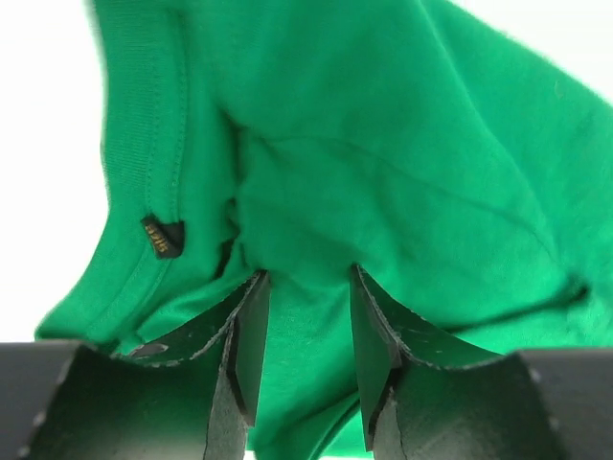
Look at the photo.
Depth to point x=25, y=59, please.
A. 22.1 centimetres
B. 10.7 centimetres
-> B.
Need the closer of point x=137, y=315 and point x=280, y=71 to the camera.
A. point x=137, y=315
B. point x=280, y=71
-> B.
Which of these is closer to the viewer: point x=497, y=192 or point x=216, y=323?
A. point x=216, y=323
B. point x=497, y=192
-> A.
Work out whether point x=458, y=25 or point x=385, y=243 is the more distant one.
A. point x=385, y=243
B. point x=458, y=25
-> A.
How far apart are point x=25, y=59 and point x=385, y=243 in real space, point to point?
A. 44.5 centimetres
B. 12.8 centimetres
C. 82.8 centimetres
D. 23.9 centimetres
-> B.
